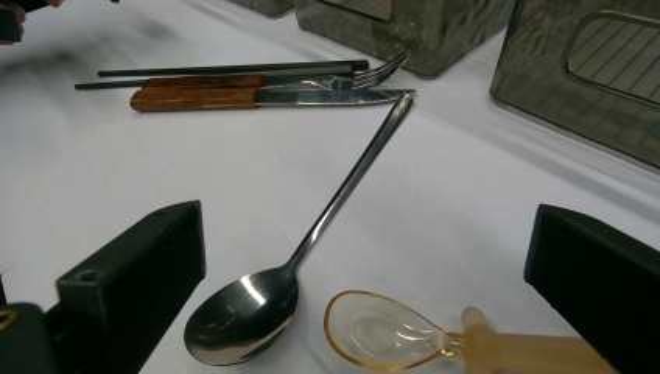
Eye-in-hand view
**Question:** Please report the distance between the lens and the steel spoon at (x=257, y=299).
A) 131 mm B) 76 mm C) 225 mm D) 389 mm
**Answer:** A

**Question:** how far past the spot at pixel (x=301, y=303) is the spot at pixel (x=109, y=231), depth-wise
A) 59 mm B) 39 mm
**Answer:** B

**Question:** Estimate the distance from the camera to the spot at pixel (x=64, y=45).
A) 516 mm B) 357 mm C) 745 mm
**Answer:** B

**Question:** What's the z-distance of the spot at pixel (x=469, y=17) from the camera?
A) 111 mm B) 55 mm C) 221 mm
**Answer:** C

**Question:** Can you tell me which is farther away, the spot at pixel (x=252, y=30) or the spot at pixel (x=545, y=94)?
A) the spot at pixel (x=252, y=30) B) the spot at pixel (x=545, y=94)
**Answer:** A

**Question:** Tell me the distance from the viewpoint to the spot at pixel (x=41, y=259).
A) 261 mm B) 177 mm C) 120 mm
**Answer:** B

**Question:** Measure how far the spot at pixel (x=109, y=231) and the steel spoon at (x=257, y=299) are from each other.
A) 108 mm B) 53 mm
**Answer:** A

